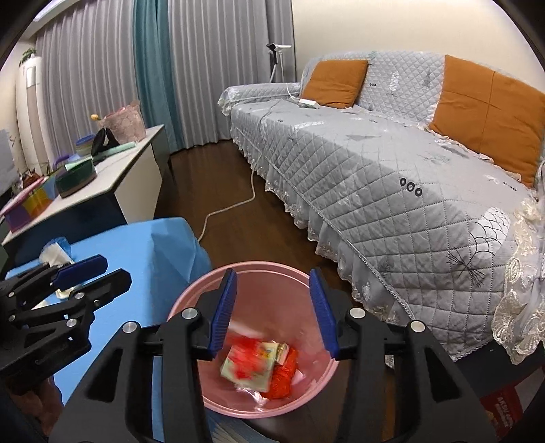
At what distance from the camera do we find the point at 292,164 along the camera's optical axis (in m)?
0.683

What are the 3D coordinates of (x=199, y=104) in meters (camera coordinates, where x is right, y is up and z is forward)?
(-0.758, 1.233, 1.827)

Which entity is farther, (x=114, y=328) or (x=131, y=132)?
(x=131, y=132)

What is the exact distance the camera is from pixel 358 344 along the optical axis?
62 millimetres

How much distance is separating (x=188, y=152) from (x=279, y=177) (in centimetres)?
152.8

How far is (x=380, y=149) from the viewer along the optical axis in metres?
0.392

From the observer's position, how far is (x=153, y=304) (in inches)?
10.25

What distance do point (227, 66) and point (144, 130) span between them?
4.814 ft

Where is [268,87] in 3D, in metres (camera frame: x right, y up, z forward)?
(-0.037, 1.174, 1.527)

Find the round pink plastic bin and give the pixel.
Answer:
(191, 300)

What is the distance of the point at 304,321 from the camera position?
351 millimetres

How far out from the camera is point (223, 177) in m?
1.348

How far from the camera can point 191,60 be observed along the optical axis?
151.1 centimetres

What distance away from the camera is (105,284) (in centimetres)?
10.6

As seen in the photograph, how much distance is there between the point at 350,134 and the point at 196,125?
1945mm

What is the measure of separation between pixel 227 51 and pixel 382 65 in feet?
5.259

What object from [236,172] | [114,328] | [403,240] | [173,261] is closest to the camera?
[114,328]

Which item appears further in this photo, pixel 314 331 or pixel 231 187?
pixel 231 187
